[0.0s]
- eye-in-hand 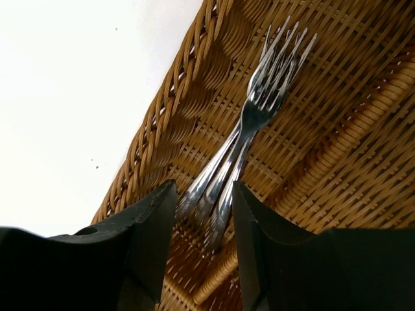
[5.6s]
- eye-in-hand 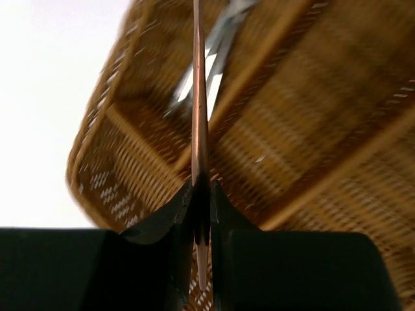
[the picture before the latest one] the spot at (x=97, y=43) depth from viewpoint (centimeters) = 24.6
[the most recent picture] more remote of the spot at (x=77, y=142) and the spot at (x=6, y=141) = spot at (x=6, y=141)
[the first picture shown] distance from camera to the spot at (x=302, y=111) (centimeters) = 18.0
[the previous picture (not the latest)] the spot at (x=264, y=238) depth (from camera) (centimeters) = 6.8
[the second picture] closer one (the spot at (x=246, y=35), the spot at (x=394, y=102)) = spot at (x=394, y=102)
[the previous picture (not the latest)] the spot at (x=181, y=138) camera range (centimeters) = 20.5
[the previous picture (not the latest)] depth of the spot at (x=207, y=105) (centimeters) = 20.1
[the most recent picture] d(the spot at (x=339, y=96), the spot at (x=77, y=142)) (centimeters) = 24.5
